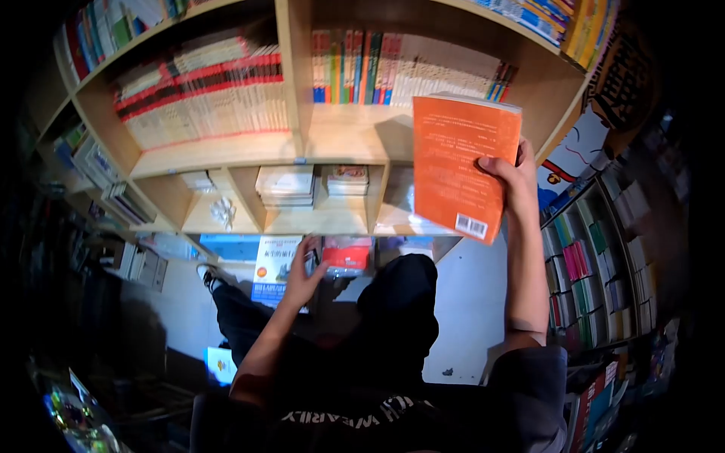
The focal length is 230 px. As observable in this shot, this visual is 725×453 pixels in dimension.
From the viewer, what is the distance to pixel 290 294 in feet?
1.533

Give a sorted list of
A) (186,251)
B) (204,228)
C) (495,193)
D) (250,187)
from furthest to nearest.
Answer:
(186,251) > (204,228) > (250,187) > (495,193)

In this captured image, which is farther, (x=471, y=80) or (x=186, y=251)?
(x=186, y=251)

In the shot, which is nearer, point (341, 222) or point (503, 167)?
point (503, 167)

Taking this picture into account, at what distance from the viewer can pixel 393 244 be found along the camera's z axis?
1135 mm

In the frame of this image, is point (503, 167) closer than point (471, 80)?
Yes

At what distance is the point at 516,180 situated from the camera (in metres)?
0.245

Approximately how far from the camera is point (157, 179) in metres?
0.653

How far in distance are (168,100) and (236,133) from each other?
0.734 ft

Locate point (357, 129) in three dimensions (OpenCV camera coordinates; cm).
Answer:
(1.3, -25.1, 54.5)

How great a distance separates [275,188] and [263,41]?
46.3 cm

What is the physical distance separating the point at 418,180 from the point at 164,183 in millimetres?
926

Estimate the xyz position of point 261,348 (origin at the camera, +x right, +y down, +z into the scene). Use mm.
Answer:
(-181, 238, 394)

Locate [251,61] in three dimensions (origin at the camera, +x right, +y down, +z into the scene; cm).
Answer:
(-20.5, -34.1, 34.6)

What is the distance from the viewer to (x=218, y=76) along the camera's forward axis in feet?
1.184

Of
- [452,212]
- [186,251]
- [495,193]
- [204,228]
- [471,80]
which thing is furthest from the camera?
[186,251]

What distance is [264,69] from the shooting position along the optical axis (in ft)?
1.217

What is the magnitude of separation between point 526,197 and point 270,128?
0.564 m

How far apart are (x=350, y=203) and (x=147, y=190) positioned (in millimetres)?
843

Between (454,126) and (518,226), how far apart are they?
174mm

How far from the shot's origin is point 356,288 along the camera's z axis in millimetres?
1193

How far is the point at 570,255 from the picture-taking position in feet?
2.799

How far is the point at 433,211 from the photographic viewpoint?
38.6 cm
